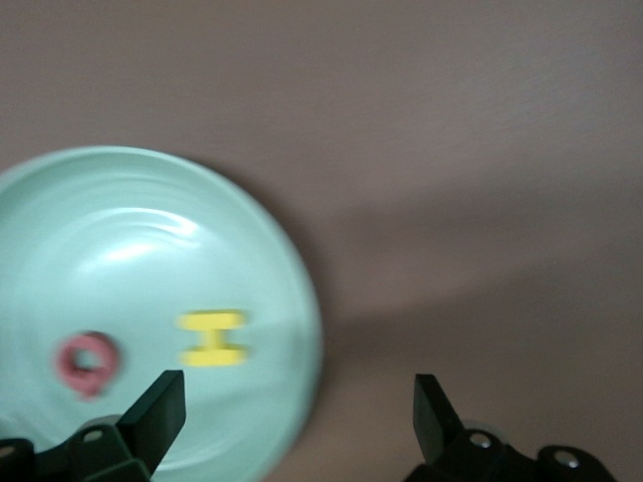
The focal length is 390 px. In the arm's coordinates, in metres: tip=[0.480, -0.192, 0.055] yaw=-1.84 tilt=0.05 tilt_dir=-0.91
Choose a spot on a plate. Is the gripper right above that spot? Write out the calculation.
Plate: pixel (131, 245)
Spot straight below the gripper: (302, 360)
Error right in the picture ≈ -0.096 m
Error up in the picture ≈ 0.061 m
Picture right, in the arm's axes = (cos(yaw), sin(yaw)) = (cos(-1.84), sin(-1.84)) = (-0.266, -0.964)
Picture up, in the arm's axes = (-sin(yaw), cos(yaw)) = (0.964, -0.266)
Move = error right * picture right + error up * picture up = -0.096 * (-0.266, -0.964) + 0.061 * (0.964, -0.266) = (0.084, 0.076) m
Target = tip + move = (0.480, -0.192) + (0.084, 0.076) = (0.564, -0.116) m
Distance to move = sqrt(0.084^2 + 0.076^2) = 0.113 m
Lined up (within 0.02 m)? 0.113 >= 0.02, so no
